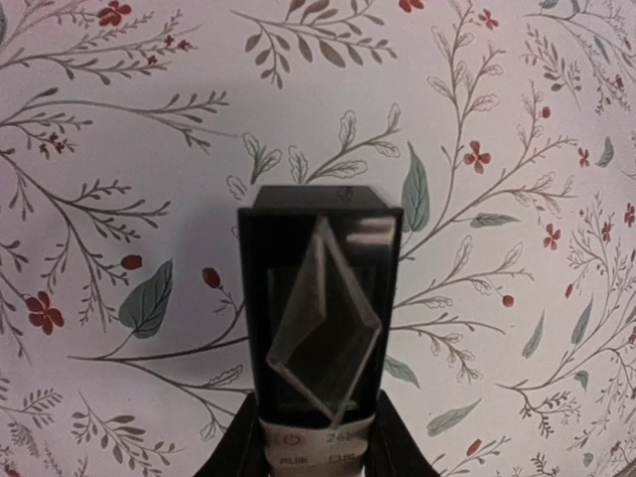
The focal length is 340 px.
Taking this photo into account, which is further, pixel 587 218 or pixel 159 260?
pixel 587 218

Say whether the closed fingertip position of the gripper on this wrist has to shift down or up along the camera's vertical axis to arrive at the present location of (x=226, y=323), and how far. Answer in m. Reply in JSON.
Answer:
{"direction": "up", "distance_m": 0.019}

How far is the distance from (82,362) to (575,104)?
27.7cm

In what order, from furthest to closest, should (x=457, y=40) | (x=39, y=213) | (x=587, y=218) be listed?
1. (x=587, y=218)
2. (x=457, y=40)
3. (x=39, y=213)

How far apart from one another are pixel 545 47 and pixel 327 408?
20.2cm

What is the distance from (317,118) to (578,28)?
19.3 centimetres

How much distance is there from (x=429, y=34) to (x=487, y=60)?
0.032m

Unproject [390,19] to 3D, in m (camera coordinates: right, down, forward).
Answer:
(0.032, -0.092, 0.123)

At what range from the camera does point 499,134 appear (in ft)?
0.443

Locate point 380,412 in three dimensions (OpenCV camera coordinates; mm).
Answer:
(17, 45, 77)

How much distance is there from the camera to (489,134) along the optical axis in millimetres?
134

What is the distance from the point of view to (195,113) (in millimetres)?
113

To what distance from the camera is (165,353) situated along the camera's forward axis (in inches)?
4.56

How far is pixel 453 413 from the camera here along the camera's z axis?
141 mm

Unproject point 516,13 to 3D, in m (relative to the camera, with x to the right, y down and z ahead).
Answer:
(0.109, -0.119, 0.134)

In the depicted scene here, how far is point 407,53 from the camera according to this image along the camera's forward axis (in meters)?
0.125

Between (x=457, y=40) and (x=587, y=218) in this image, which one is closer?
(x=457, y=40)

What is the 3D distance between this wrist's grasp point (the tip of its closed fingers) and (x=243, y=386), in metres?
0.041

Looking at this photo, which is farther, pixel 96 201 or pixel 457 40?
pixel 457 40

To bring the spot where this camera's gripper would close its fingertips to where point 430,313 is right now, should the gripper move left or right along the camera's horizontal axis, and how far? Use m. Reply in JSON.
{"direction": "right", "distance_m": 0.048}

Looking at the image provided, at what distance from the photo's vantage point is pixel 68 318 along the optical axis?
0.108 metres

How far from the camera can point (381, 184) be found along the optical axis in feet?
0.414

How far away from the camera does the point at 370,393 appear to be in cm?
6.8

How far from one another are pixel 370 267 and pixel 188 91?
97 mm

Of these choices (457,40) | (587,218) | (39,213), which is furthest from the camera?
(587,218)

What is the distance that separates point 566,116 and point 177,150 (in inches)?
7.60

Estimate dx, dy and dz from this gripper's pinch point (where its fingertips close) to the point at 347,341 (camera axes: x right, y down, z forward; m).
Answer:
(0.006, -0.032, -0.032)
